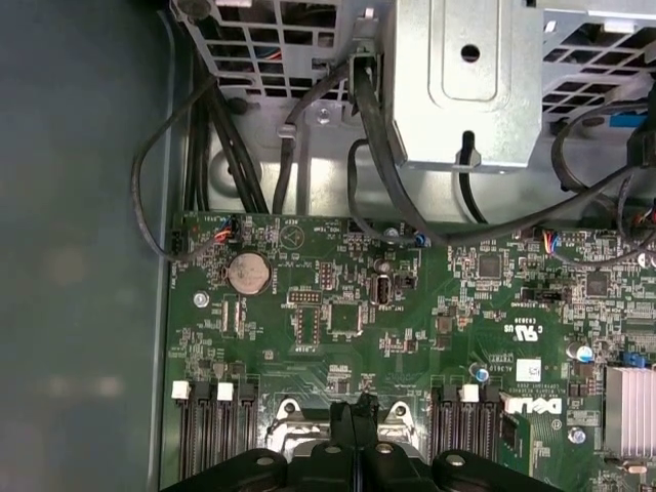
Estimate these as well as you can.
Operator: Work out how far the surface at (138, 199) is from the camera's viewpoint. Roughly is fine.
Robot: About 16 centimetres.
Operator: Range to the surface at (343, 344)? Roughly is fine.
Robot: About 21 centimetres.
Operator: Depth of the surface at (363, 249) from the viewer? Roughly is fine.
Robot: About 21 centimetres.
Operator: Measure how far the surface at (393, 450) and the surface at (343, 344) are from each other. Roughly is fine.
Robot: About 10 centimetres.
Operator: For the surface at (393, 450) and the surface at (239, 252), whose distance to the camera is larger?
Robot: The surface at (239, 252).
Operator: What distance separates the surface at (423, 16) from the camera? Roughly is fine.
Robot: About 13 centimetres.
Operator: What is the depth value of the surface at (32, 445)? Roughly is fine.
Robot: About 11 centimetres.
